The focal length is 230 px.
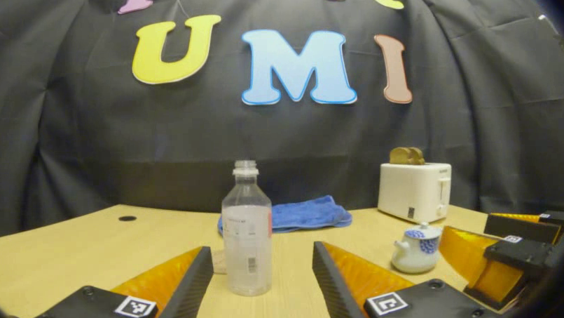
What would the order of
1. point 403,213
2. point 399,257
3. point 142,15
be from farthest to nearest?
point 142,15
point 403,213
point 399,257

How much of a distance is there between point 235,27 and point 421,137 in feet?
2.890

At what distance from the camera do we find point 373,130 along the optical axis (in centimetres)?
76.0

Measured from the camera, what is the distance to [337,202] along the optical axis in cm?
75.6

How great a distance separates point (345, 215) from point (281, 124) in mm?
381

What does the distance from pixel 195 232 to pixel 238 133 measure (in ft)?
1.230

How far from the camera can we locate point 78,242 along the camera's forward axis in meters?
0.321

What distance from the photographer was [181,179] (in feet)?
2.313

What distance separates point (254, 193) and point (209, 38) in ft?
2.404

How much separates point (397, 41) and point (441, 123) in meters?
0.448

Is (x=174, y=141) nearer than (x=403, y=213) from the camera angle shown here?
No

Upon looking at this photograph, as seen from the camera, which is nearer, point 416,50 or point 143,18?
point 143,18

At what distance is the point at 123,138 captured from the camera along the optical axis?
0.672m

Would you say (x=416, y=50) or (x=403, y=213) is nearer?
(x=403, y=213)

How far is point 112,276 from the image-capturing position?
24.5 cm

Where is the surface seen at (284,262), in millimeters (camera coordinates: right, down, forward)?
(9, 218, 376)

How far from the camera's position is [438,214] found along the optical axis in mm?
485

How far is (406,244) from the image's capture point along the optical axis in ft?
0.955

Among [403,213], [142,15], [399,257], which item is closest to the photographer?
[399,257]

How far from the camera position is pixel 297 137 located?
0.728 meters

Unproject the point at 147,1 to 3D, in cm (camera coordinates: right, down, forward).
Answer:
(-62.1, -86.6, 66.7)

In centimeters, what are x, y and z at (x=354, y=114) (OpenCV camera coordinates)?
(26.0, -17.3, 74.9)

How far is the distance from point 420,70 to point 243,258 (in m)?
1.030
